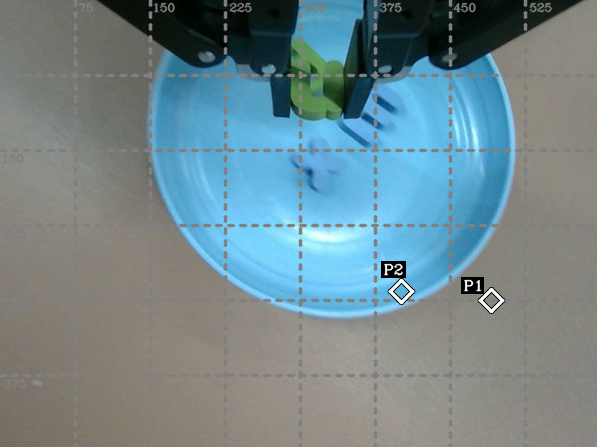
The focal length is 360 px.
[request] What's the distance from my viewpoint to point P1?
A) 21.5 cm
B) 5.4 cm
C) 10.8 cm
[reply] A
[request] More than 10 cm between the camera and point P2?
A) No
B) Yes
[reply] B
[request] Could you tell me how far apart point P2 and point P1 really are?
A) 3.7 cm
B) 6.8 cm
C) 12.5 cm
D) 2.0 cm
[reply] B
